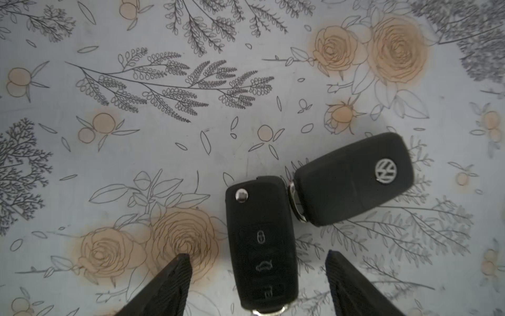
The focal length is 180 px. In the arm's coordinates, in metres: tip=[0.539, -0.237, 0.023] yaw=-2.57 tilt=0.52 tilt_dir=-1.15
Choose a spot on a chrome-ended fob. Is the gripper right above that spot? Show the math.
Chrome-ended fob: pixel (258, 210)
Where the gripper would land: (255, 259)
Gap right in the image ≈ 0.002 m
Gap up in the image ≈ 0.026 m
Image right, in the arm's axes = (cos(yaw), sin(yaw)) = (cos(-2.57), sin(-2.57)) = (-0.841, -0.541)
Image up, in the arm's axes = (-sin(yaw), cos(yaw)) = (0.541, -0.841)
Move = gap right × image right + gap up × image up = 0.002 × (-0.841, -0.541) + 0.026 × (0.541, -0.841) = (0.012, -0.023) m
Target = tip + move = (0.539, -0.237) + (0.012, -0.023) = (0.551, -0.260) m
Length of the move = √(0.012² + (-0.023)²) = 0.026 m
Lined up (within 0.02 m)? 0.026 ≥ 0.02, so no
